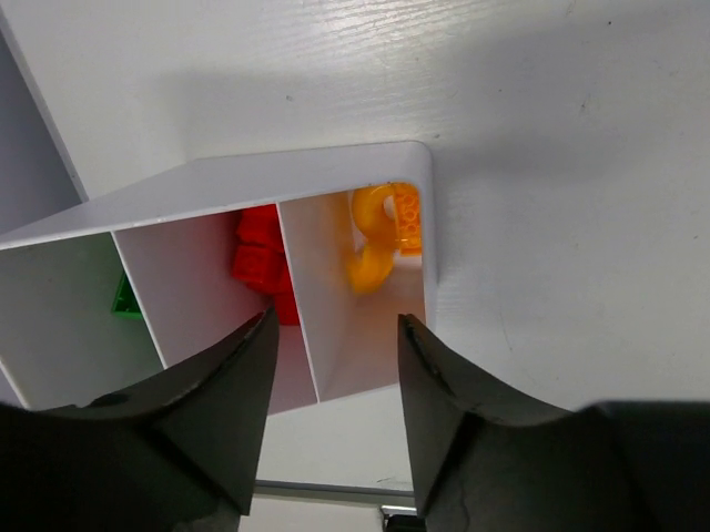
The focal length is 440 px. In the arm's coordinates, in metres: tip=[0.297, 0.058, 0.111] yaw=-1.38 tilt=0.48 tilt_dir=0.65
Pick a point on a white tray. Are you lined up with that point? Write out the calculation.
White tray: at (277, 177)
Spot straight below the gripper: (383, 225)
Offset right in the picture: about -0.037 m
Offset up in the picture: about 0.037 m
Picture right, in the arm's axes = (cos(yaw), sin(yaw)) = (cos(-1.38), sin(-1.38)) = (0.190, -0.982)
Picture up, in the arm's axes = (-sin(yaw), cos(yaw)) = (0.982, 0.190)
Move = offset right * picture right + offset up * picture up = -0.037 * (0.190, -0.982) + 0.037 * (0.982, 0.190) = (0.029, 0.043) m
New position = tip + move = (0.297, 0.058) + (0.029, 0.043) = (0.326, 0.101) m
Length of the move = sqrt(0.029^2 + 0.043^2) = 0.052 m
Lined up (within 0.02 m)? 0.052 >= 0.02, so no
